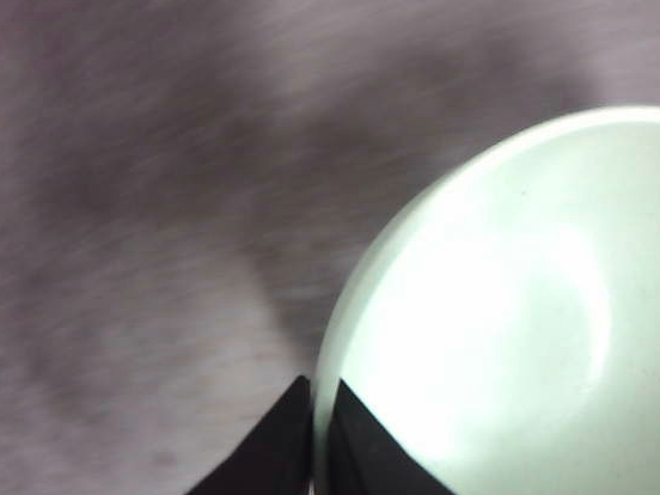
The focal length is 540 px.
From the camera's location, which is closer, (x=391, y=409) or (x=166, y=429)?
(x=391, y=409)

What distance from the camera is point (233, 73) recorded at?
17.3 centimetres

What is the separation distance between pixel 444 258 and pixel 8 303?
0.419ft

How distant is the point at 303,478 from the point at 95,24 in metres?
0.141

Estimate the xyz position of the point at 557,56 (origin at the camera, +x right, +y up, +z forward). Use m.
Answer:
(0.082, 0.068, 0.199)

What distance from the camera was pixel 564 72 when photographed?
0.658 feet

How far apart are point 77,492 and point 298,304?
0.090 meters

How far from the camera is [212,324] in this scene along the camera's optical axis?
17.4 cm

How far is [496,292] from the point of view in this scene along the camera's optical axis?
0.159 metres

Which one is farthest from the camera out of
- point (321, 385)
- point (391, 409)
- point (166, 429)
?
point (166, 429)

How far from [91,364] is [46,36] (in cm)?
9.8

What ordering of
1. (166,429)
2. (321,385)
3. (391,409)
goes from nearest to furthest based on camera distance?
(321,385), (391,409), (166,429)

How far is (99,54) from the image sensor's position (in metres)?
0.163

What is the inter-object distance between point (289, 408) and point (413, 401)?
0.200 feet

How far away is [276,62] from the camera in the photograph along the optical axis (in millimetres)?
176

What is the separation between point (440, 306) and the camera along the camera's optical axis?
6.09 inches

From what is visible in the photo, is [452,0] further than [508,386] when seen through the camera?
Yes

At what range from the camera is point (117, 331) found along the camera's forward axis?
167 millimetres

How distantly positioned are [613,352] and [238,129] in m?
0.133

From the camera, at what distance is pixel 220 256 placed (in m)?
0.174

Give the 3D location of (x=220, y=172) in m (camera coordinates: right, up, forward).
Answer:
(-0.035, 0.024, 0.173)

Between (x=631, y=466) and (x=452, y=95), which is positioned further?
(x=452, y=95)

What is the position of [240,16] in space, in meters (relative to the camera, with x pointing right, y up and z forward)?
(-0.028, 0.072, 0.172)
